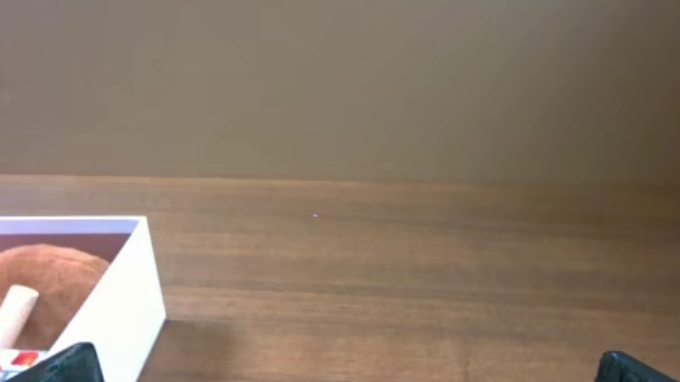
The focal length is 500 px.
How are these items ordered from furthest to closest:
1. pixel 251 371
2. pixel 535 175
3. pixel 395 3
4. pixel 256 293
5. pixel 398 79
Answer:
pixel 535 175 > pixel 398 79 > pixel 395 3 > pixel 256 293 > pixel 251 371

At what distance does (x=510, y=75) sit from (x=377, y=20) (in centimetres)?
16.6

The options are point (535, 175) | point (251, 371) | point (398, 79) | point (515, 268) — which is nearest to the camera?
point (251, 371)

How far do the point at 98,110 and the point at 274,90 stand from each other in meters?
0.22

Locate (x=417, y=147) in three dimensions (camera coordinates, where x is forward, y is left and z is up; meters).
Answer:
(0.621, -0.097, 0.054)

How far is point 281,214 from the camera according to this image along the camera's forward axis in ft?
1.85

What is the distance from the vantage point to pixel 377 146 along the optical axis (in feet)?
2.04

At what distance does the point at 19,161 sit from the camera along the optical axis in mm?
665

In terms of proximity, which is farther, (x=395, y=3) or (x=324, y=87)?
(x=324, y=87)

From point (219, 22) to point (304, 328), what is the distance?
1.193 feet

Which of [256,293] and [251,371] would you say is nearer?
[251,371]

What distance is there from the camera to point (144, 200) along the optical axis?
59.4 cm

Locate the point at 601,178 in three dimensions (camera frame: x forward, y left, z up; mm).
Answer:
(622, -331, 16)

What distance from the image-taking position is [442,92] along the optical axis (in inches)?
23.13

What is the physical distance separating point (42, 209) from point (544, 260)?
1.783 ft

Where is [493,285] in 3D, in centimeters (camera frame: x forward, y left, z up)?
(43.8, -13.5, -8.3)

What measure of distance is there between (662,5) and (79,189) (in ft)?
2.31

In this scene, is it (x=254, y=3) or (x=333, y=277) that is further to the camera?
(x=254, y=3)

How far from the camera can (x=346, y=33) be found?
56.5 cm

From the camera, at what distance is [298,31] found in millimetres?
568

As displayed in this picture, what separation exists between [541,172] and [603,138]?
0.08 m

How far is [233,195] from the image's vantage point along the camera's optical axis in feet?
1.99

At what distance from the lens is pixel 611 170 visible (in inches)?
24.25
